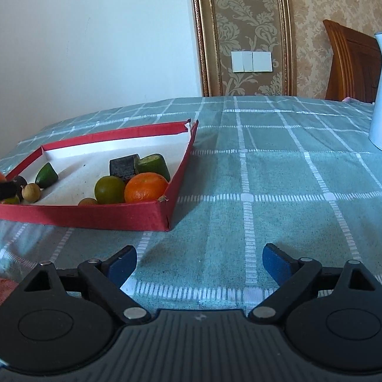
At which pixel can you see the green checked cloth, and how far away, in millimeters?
(290, 176), 237 millimeters

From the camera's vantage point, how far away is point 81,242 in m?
0.190

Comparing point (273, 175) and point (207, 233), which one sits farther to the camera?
point (273, 175)

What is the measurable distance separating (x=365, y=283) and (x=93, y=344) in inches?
3.77

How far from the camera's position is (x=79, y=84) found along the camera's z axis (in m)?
0.783

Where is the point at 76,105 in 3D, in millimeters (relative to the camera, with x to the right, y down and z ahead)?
(-508, -380, 830)

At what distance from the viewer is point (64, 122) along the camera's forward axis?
694mm

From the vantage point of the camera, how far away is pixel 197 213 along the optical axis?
0.677 ft

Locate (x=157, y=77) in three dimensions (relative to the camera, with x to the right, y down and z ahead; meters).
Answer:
(-0.143, -0.472, 0.828)

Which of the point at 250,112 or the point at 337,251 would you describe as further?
the point at 250,112

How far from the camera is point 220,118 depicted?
43.4 cm

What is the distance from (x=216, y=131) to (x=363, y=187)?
252 mm

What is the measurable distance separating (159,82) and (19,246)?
32.78 inches

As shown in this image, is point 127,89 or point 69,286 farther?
point 127,89

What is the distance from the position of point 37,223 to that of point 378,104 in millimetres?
550

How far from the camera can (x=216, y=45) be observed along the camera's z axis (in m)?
0.701

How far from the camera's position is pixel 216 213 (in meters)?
0.201

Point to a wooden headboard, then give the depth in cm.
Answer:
(349, 59), 68.9 cm

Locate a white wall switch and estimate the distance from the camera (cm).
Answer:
[249, 61], 75.2 cm

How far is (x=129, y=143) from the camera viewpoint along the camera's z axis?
34.7 cm
